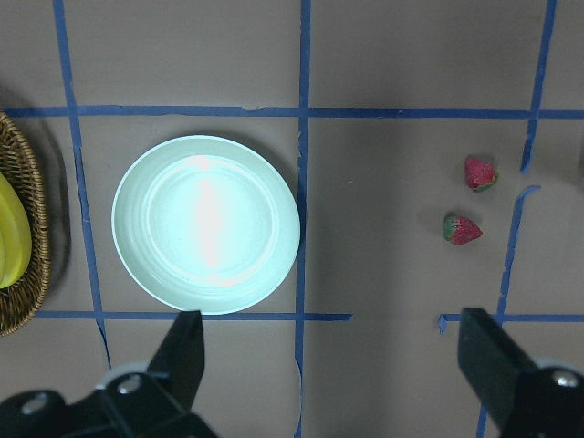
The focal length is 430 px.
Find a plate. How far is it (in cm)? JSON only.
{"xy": [205, 223], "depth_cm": 46.5}
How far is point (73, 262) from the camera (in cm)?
48.5
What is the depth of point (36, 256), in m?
0.458
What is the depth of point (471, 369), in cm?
13.5
